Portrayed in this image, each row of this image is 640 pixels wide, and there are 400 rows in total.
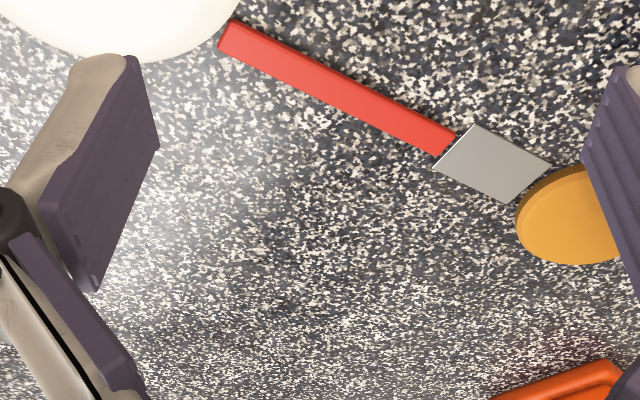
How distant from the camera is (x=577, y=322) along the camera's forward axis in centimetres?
64.8

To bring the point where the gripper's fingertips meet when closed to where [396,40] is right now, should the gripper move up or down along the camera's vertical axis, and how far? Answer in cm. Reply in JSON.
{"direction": "up", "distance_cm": 8.9}

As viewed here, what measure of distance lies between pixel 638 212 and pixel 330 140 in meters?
0.383

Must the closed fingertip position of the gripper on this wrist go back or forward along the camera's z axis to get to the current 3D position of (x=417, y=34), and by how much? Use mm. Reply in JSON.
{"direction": "forward", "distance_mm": 283}

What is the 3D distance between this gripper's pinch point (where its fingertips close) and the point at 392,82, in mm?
321

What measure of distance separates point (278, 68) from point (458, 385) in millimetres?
499

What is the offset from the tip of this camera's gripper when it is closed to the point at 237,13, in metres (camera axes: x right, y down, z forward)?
(-0.066, -0.105, 0.279)

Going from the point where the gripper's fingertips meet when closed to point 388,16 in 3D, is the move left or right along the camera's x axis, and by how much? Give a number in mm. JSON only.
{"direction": "right", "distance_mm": 35}

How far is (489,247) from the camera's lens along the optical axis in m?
0.570

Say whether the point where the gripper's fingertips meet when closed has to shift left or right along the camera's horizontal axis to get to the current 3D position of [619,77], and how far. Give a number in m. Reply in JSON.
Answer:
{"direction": "right", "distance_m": 0.048}

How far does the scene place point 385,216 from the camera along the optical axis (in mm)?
548

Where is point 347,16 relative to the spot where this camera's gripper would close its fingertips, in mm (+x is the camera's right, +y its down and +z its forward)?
(8, -102, 276)

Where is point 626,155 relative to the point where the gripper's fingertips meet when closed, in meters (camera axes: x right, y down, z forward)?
(0.047, 0.012, -0.019)

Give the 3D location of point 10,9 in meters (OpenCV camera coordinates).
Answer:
(-0.204, -0.125, 0.404)

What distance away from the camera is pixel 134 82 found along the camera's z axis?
125 millimetres

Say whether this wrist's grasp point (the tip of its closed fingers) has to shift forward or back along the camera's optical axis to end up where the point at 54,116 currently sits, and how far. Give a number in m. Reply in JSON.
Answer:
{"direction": "back", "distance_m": 0.021}

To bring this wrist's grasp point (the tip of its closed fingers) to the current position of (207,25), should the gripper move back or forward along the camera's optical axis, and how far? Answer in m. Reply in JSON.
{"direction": "forward", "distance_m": 0.271}

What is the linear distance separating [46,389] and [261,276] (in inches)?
21.27

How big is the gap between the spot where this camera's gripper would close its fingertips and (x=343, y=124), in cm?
34.4

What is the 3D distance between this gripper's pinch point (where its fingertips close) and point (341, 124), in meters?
0.344
